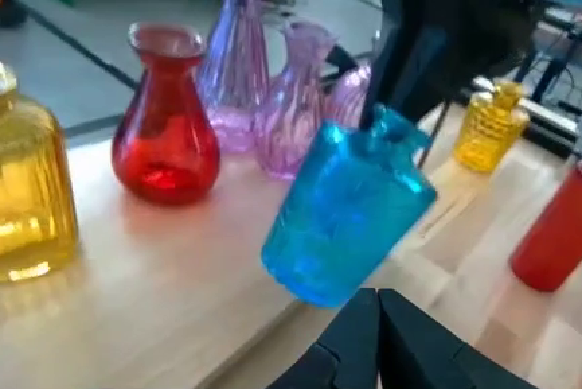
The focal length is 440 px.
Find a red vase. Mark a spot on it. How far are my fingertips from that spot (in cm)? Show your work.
Where the fingertips would meet: at (381, 308), depth ≈ 11.0 cm
Red vase: at (164, 143), depth ≈ 26.0 cm
Ahead = object depth − fingertip depth = 26.0 − 11.0 = 15.0 cm
Right of the fingertips ≈ -11.6 cm
Down from the fingertips ≈ -7.2 cm
Straight-line distance = √(ahead² + right² + down²) = √(15.0² + (-11.6)² + (-7.2)²) = 20.3 cm
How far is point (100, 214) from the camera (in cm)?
26.8
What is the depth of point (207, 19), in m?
3.050
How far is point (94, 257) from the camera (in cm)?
24.3
